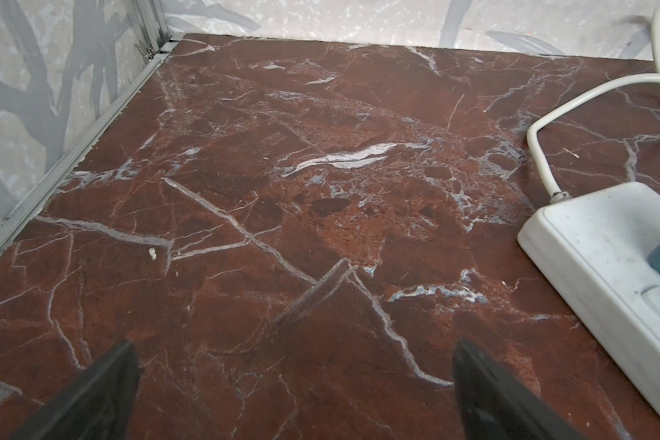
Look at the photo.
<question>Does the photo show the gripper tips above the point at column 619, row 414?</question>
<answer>Yes.</answer>
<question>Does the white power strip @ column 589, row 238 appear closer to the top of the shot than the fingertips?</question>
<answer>Yes.</answer>
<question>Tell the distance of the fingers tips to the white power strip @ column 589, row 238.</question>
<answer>I estimate 18.3 cm.</answer>
